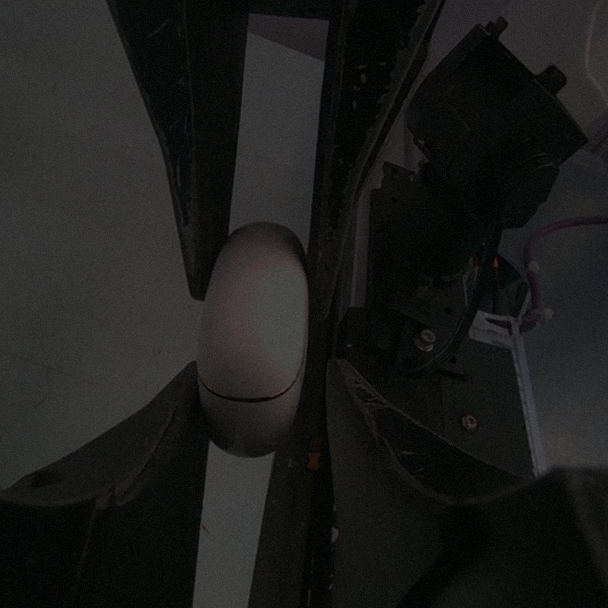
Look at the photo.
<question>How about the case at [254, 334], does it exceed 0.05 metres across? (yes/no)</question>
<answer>no</answer>
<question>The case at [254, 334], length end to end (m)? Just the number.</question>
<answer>0.053</answer>
